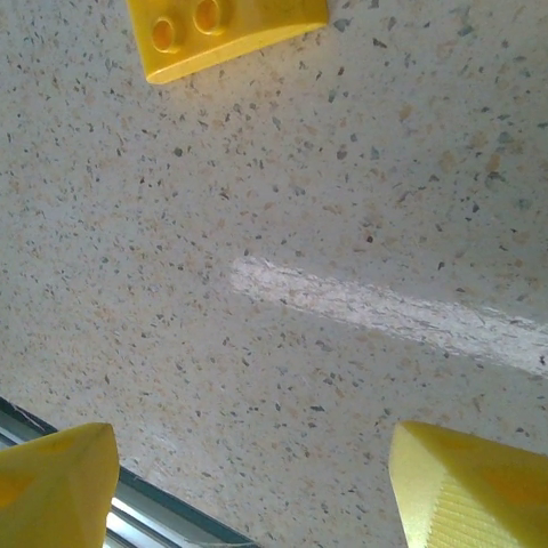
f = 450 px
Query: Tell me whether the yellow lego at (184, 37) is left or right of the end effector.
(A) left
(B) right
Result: (A)
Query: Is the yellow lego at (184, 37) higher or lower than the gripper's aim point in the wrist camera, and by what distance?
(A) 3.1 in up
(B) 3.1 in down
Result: (A)
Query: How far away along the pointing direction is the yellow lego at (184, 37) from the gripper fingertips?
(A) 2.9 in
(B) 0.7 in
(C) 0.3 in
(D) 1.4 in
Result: (A)
